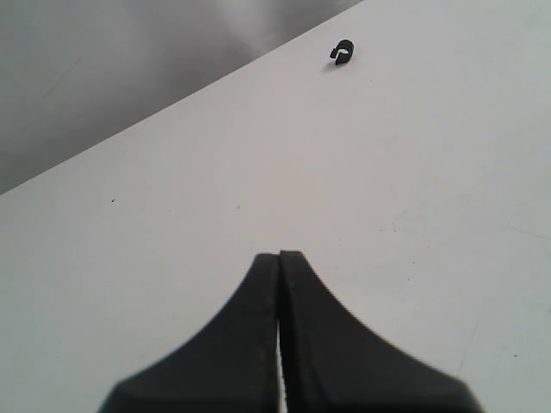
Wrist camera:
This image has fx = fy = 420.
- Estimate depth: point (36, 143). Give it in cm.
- ~67.2 centimetres
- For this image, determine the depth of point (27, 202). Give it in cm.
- ~59.2 centimetres
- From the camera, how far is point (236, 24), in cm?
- ~66.5 centimetres
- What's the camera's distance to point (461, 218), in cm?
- ~29.3 centimetres
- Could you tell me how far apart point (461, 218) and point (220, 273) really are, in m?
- ~0.193 metres
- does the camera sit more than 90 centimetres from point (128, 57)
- No
